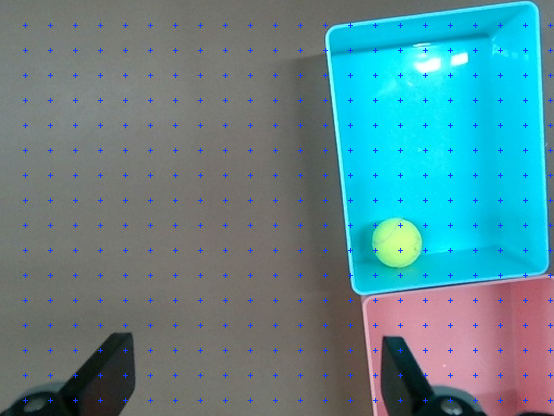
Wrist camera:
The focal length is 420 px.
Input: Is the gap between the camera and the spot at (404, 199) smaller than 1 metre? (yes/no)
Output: Yes.
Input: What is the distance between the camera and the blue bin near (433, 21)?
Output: Approximately 0.473 metres.
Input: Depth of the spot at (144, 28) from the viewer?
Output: 0.572 metres from the camera.
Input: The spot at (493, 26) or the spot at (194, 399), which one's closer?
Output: That would be the spot at (493, 26).
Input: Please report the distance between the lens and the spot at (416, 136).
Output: Looks like 0.577 metres.
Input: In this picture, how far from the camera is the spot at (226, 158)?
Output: The camera is 0.594 metres from the spot at (226, 158).
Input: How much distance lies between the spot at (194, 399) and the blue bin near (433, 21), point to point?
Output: Straight line: 0.621 metres.
